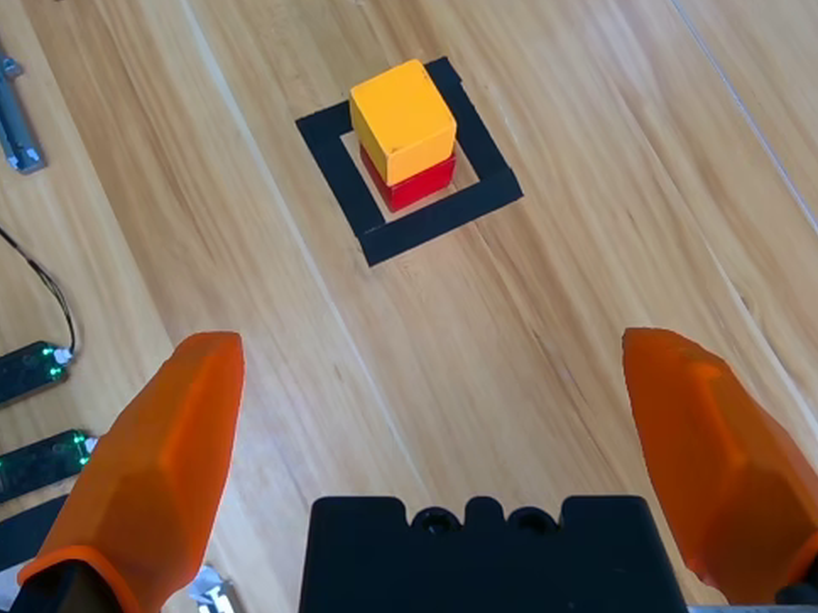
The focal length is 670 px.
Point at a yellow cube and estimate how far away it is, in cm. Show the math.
Position in the image: (403, 120)
Endpoints: (379, 75), (426, 168)
Size in pixels = √((426 − 379)² + (168 − 75)²) = 104 px
Real size ≈ 5.1 cm
Distance = focal length × real size / size in pixels = 670 × 5.1 / 104 = 32.9 cm
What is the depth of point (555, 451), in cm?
37.0
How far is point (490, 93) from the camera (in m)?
0.408
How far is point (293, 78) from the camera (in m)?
0.404
